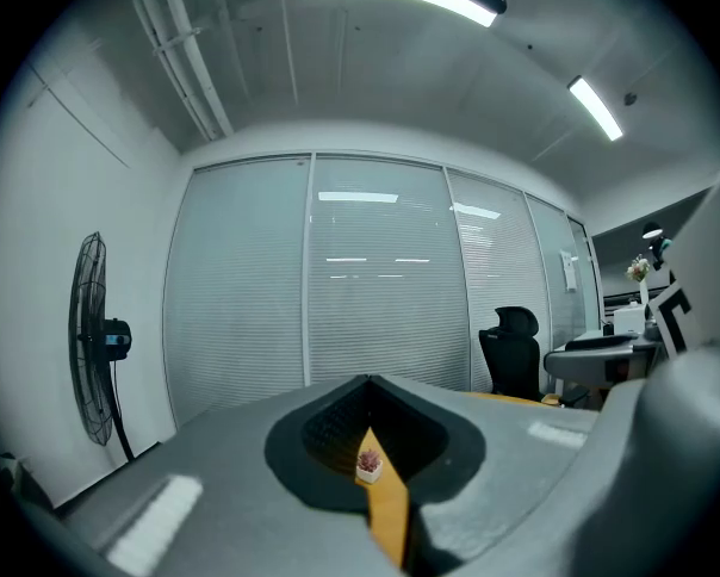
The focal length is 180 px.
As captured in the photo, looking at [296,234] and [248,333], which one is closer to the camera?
[248,333]

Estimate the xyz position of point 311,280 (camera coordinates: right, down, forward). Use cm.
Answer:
(-27.7, -4.4, 101.4)

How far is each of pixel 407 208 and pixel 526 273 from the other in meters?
1.193

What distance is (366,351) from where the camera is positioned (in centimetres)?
98.7

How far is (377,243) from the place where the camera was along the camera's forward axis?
108.9 centimetres

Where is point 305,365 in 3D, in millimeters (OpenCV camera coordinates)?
(-299, 423, 928)

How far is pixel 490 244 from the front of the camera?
119.8 centimetres

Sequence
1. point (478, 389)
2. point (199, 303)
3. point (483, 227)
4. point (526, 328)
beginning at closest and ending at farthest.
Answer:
point (526, 328)
point (199, 303)
point (478, 389)
point (483, 227)

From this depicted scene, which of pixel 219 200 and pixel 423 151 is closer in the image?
pixel 219 200

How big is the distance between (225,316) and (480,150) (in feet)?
8.588

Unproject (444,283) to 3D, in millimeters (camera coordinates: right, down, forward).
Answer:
(545, -35, 1100)

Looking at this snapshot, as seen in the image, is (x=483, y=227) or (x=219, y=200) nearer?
(x=219, y=200)

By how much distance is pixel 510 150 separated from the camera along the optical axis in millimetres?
1448

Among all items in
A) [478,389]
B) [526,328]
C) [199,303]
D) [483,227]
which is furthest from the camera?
[483,227]

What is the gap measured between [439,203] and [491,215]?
1.728 feet

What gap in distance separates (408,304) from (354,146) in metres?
1.261

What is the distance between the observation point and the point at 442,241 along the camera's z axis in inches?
45.07

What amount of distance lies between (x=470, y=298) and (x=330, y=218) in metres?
1.062

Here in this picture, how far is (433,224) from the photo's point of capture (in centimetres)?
115.7

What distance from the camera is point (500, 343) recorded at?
797 mm

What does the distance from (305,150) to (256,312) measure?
1.192m

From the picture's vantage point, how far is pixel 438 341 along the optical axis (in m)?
1.039

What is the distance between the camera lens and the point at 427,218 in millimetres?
1158
